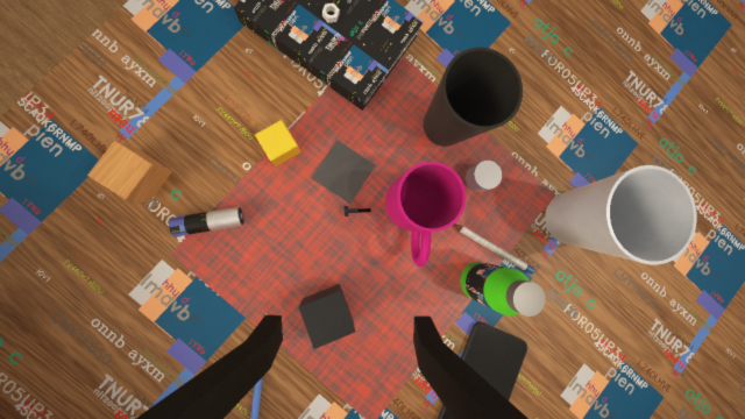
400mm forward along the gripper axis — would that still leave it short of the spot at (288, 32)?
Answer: no
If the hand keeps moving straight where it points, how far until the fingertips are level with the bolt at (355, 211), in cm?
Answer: 23.9
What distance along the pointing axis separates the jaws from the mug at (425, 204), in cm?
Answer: 25.4
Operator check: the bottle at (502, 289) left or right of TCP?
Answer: right
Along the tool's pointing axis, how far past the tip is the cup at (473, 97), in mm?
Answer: 256
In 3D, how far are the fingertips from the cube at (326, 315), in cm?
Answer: 19.9
